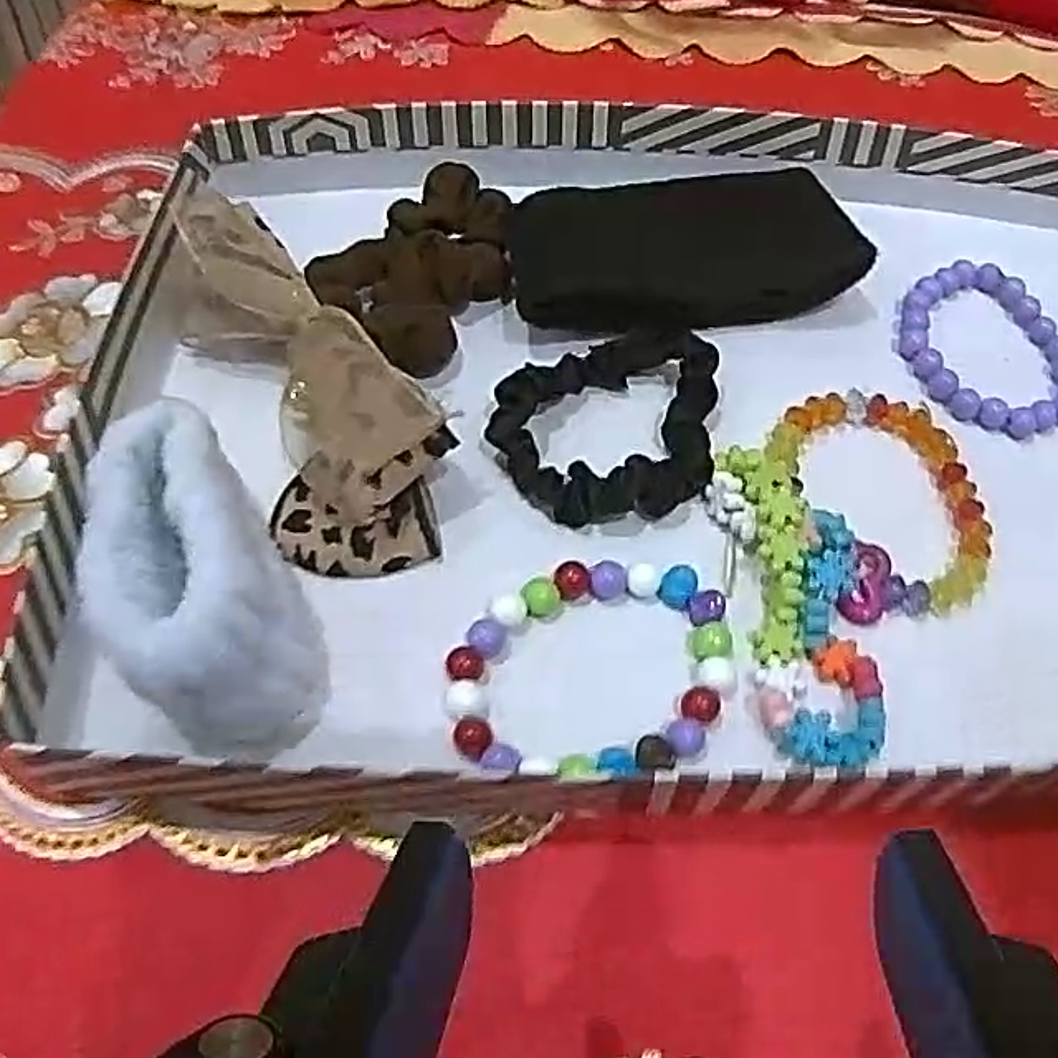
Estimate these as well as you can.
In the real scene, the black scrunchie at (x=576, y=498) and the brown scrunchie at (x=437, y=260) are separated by 9.1 centimeters, point to point.
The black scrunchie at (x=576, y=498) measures 6.1 centimeters across.
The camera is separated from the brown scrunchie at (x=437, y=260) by 28.8 centimeters.
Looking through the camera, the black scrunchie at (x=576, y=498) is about 26.6 centimeters away.
